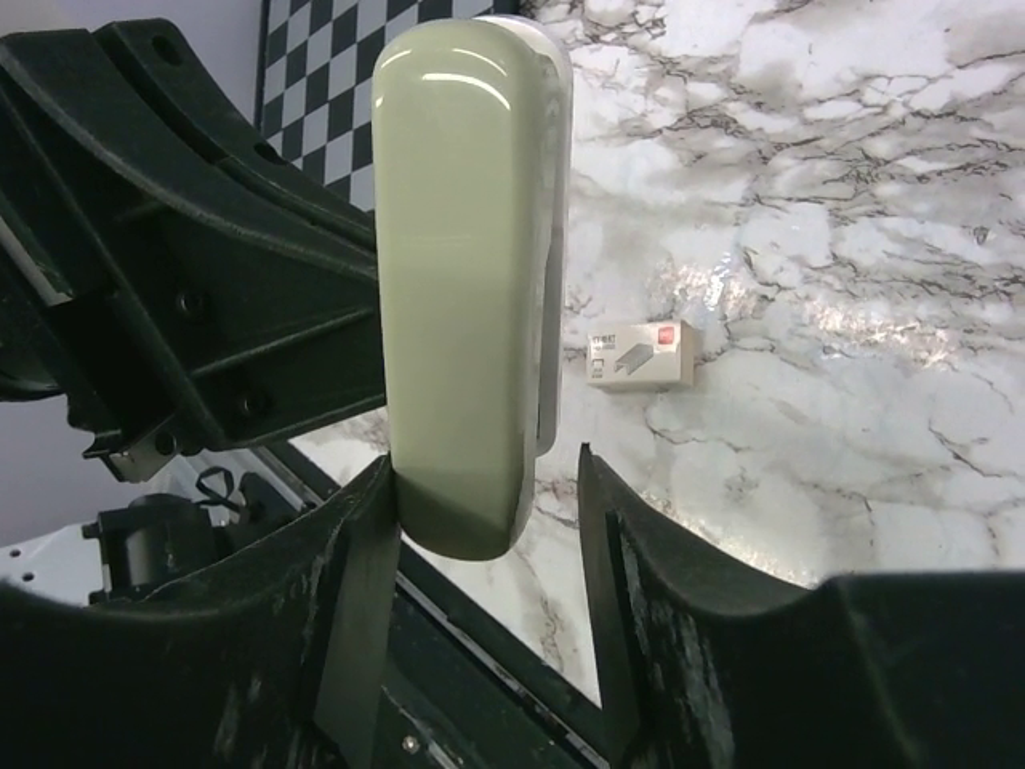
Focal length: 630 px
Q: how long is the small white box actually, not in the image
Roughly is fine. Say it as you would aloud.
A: Two inches
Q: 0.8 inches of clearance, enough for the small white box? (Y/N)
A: N
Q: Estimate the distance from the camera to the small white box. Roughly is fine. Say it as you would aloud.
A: Twelve inches
